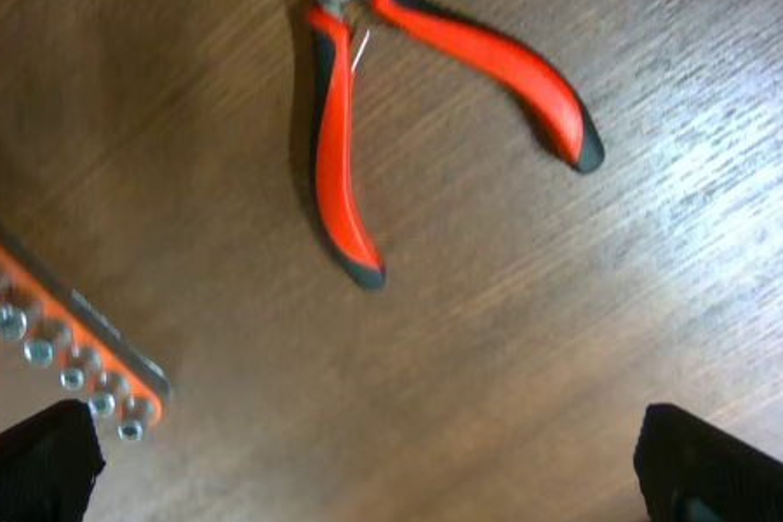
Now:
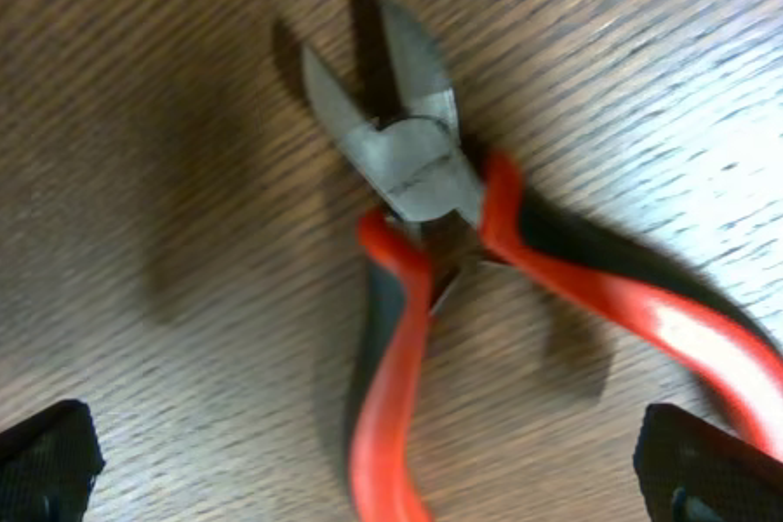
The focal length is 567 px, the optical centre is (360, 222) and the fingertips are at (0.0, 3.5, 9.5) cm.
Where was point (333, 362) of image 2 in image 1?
[298, 111]
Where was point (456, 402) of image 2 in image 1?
[383, 153]
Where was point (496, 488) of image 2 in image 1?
[420, 225]
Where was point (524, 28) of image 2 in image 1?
out of view
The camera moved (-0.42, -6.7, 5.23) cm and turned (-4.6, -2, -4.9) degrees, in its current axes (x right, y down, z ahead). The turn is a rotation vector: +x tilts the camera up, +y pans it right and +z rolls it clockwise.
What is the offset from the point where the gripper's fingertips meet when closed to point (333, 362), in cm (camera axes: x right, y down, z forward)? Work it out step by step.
In image 1: (298, 111)
Lens distortion: small
Corrected for the turn = (298, 111) rotated by (4.6, 2, 4.9) degrees = (329, 59)
Shift in y = 59 - 362 = -303 px
Pixels from centre = 59 - 222 = -163 px
Depth = (focal length * move down - pixels from centre * move ahead) / shift = (567 * (-6.7) - (-163) * 5.23) / (-303) = (-3798.9 - (-852.49)) / (-303) = -2946.41 / (-303) = 9.7 cm
Right of the camera = (x - centre x) * depth / focal length = (333 - 360) * 9.7 / 567 = -0.5 cm
Down from the camera = (y - centre y) * depth / focal length = (362 - 222) * 9.7 / 567 = 2.4 cm
Offset = (right, down, depth) - fingertips = (-0.5, 2.4, 9.7) - (0.0, 3.5, 9.5) = (-0.5, -1.1, 0.2) cm
Between the fingers? maybe
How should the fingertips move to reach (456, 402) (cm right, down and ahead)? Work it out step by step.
In image 1: (383, 153)
Lens distortion: small
Corrected for the turn = (383, 153) rotated by (4.6, 2, 4.9) degrees = (411, 109)
Shift in y = 109 - 402 = -293 px
Pixels from centre = 109 - 222 = -113 px
Depth = (focal length * move down - pixels from centre * move ahead) / shift = (567 * (-6.7) - (-113) * 5.23) / (-293) = (-3798.9 - (-590.99)) / (-293) = -3207.91 / (-293) = 10.9 cm
Right of the camera = (x - centre x) * depth / focal length = (456 - 360) * 10.9 / 567 = 1.8 cm
Down from the camera = (y - centre y) * depth / focal length = (402 - 222) * 10.9 / 567 = 3.5 cm
Offset = (right, down, depth) - fingertips = (1.8, 3.5, 10.9) - (0.0, 3.5, 9.5) = (1.8, 0.0, 1.4) cm
Between the fingers? maybe
